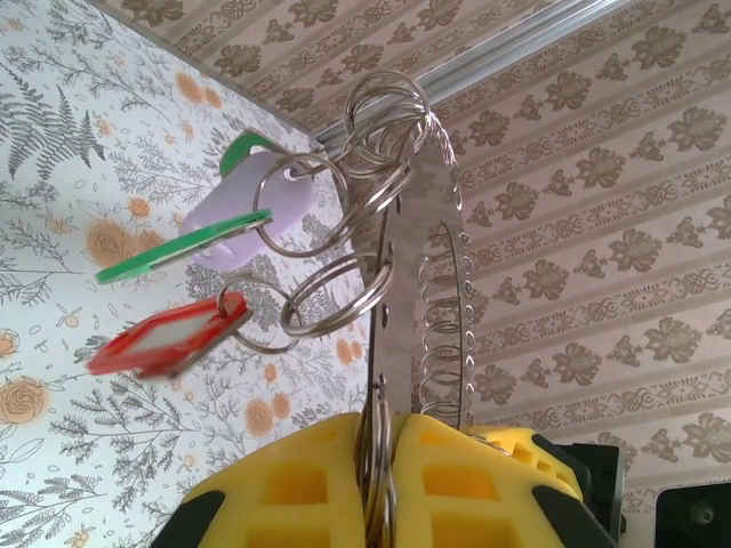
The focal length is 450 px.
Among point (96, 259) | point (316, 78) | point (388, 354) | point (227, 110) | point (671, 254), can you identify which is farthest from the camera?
point (316, 78)

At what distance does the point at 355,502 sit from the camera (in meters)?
0.065

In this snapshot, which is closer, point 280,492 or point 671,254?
point 280,492

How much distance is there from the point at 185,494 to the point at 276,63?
2.332ft

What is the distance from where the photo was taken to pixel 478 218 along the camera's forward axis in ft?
2.563

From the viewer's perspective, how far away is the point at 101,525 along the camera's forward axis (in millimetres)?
300

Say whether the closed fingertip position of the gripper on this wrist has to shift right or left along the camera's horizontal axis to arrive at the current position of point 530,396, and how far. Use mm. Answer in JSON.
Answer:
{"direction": "right", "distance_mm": 262}

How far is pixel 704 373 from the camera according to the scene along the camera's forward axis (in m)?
0.630

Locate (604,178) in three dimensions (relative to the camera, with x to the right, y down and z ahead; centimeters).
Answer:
(37.3, -15.2, 70.0)

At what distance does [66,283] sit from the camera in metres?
0.335

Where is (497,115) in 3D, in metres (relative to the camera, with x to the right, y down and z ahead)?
(0.224, -0.279, 0.777)

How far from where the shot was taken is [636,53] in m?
0.690

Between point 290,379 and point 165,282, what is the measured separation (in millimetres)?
192

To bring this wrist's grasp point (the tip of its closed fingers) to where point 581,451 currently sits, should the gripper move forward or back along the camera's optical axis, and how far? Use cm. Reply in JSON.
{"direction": "forward", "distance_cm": 13.9}

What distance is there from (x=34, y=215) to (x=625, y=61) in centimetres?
80.5

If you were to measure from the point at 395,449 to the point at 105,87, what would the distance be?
0.490 m

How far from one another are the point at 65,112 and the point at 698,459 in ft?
2.866

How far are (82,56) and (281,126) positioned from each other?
0.340 metres

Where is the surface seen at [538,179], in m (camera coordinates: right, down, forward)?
(0.283, -0.159, 0.742)

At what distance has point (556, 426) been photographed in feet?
2.321

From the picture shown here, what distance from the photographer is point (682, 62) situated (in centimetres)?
66.3

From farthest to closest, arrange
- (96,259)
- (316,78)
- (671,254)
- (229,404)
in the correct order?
1. (316,78)
2. (671,254)
3. (229,404)
4. (96,259)

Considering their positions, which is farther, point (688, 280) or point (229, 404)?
point (688, 280)

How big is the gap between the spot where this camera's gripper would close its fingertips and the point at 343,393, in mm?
548

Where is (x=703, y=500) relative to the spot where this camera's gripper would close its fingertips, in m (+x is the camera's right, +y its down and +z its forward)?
(0.135, 0.058, 0.087)

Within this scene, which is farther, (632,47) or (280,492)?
(632,47)

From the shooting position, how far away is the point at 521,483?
0.070 m
